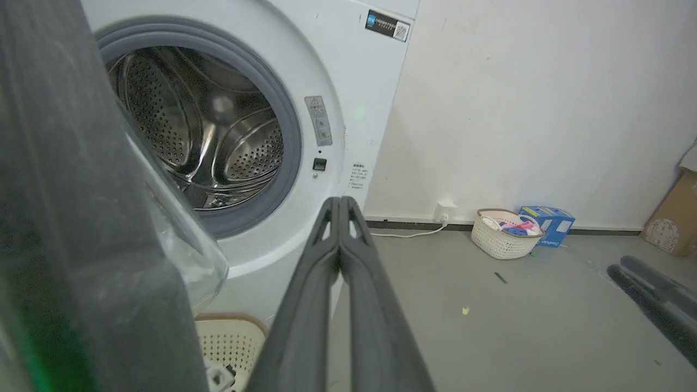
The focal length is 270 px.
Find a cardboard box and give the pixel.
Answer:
(676, 218)

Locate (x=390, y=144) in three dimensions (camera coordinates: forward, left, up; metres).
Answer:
(1.059, -0.173, 0.180)

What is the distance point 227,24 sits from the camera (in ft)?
1.096

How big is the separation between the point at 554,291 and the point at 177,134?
1.476 metres

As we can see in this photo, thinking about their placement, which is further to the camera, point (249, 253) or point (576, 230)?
point (576, 230)

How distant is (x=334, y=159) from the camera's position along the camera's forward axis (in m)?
0.455

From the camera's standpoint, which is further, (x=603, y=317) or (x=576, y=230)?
(x=576, y=230)

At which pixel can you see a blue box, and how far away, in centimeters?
[549, 222], 132.8 centimeters

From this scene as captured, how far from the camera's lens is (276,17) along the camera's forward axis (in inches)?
13.42

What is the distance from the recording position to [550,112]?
116.5 centimetres

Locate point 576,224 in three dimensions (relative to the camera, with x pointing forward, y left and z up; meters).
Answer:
(1.567, -1.400, -0.211)

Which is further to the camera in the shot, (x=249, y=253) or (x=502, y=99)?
(x=502, y=99)

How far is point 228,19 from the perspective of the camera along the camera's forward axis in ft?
1.087

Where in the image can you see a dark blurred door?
[81,228]

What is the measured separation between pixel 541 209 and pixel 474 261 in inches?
21.81

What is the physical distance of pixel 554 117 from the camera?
1.181m

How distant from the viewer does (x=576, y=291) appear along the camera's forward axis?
1096 mm

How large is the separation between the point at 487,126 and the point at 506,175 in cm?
30.7

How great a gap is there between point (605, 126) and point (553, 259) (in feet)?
2.345

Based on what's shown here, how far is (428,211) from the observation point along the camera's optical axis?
1.274 meters
